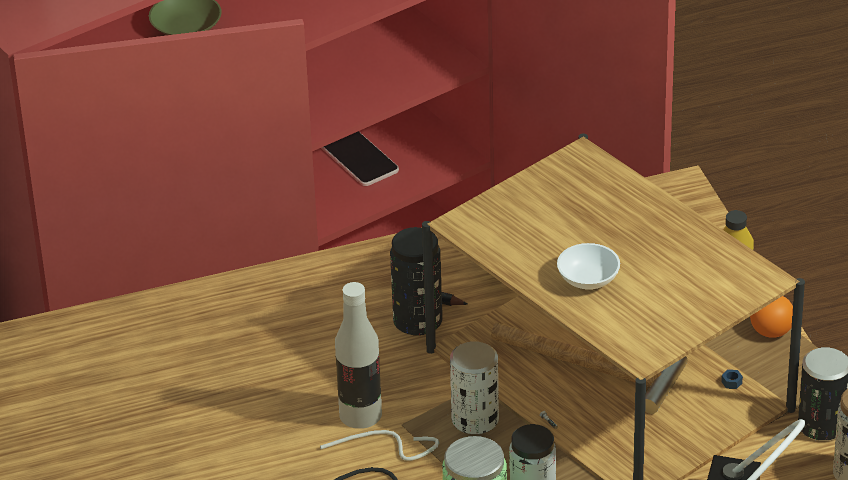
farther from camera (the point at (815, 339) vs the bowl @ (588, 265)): the point at (815, 339)
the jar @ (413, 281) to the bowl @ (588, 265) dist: 1.0ft
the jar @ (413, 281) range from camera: 13.8ft
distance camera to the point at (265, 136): 14.9ft
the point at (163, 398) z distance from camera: 13.8ft
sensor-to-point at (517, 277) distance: 13.2ft
